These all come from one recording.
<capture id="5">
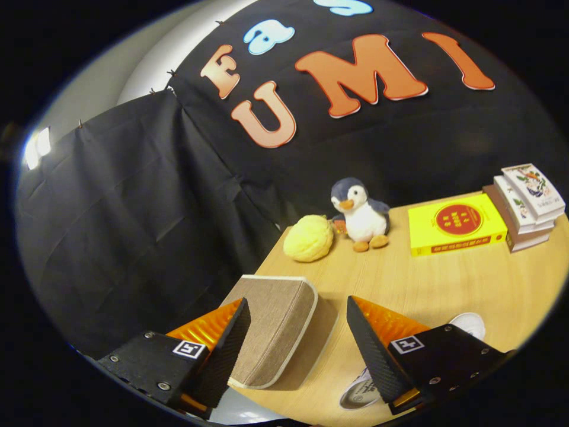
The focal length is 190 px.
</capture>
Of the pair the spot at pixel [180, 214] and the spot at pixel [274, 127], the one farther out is the spot at pixel [180, 214].
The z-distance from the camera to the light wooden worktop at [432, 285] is 30 cm.
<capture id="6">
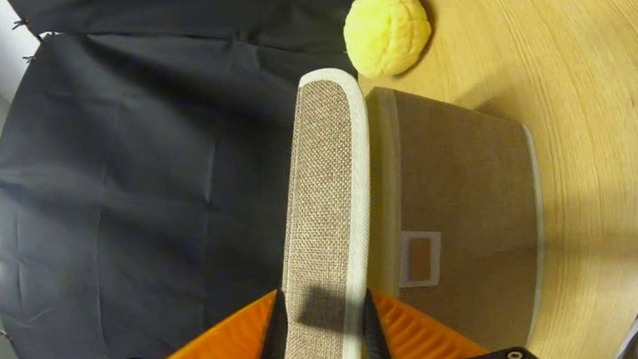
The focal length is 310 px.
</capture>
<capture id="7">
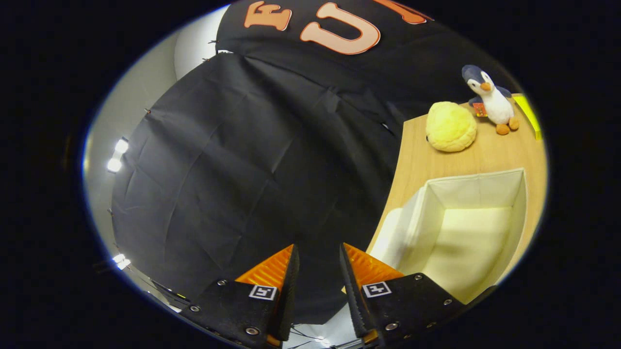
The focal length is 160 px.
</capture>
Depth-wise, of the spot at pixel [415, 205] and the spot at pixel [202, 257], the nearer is the spot at pixel [415, 205].
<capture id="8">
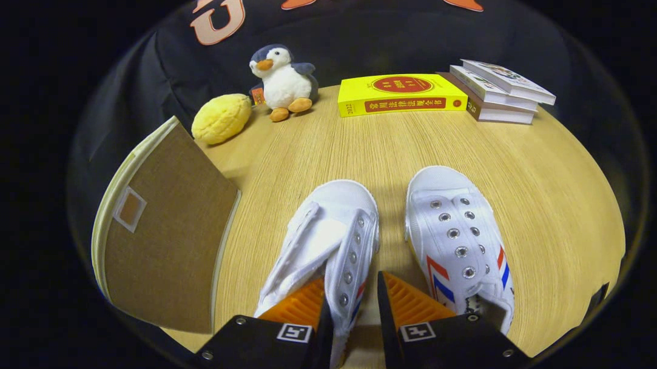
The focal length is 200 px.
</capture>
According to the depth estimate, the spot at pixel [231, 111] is 41 cm from the camera.
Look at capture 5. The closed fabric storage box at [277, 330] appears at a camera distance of 24 cm.
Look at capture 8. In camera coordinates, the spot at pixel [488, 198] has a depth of 19 cm.
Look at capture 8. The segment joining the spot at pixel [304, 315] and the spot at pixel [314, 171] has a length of 23 cm.
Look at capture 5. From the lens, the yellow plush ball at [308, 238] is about 57 cm away.
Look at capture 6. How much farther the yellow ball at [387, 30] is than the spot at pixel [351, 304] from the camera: 26 cm.
